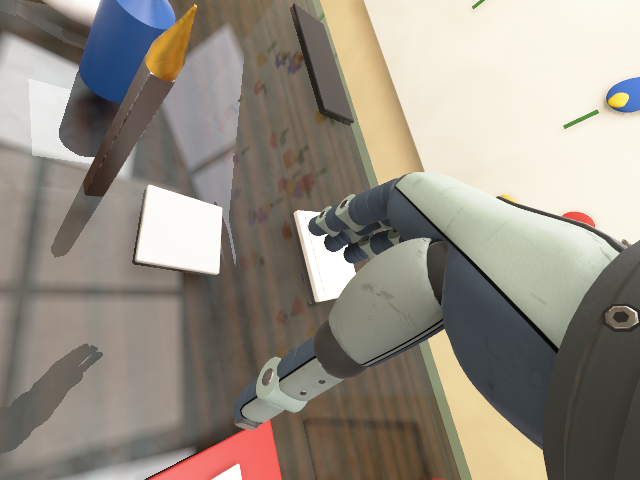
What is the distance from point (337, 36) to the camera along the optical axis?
83.17 inches

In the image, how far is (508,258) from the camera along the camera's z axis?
0.206 ft

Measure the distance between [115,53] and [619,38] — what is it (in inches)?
63.89

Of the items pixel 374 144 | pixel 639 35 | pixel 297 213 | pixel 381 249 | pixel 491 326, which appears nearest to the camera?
pixel 491 326

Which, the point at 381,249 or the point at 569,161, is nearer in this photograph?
the point at 381,249

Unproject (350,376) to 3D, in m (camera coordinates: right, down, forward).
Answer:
(0.009, 0.040, 0.093)

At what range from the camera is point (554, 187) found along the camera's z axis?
4.231ft

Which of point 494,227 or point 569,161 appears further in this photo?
point 569,161

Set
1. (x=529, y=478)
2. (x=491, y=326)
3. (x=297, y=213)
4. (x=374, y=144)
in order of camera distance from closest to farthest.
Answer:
(x=491, y=326)
(x=297, y=213)
(x=529, y=478)
(x=374, y=144)

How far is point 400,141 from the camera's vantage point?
1.81m

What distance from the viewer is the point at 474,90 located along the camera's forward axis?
1493 millimetres

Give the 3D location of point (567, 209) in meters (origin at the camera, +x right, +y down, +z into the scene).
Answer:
(0.977, -0.120, 1.262)

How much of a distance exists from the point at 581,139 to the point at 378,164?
944 millimetres

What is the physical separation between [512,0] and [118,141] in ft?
5.80

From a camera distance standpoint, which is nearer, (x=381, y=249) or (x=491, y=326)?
(x=491, y=326)

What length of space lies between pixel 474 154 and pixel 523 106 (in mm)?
259

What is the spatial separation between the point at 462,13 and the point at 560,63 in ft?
1.75

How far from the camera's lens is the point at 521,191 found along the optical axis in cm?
136.7

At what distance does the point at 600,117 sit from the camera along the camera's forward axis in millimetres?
1195

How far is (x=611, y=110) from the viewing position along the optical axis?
3.852ft

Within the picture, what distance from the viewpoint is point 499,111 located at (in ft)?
4.67

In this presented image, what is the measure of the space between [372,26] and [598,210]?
1.52m

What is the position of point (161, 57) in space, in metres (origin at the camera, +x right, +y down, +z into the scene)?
(-0.115, -0.132, 0.231)
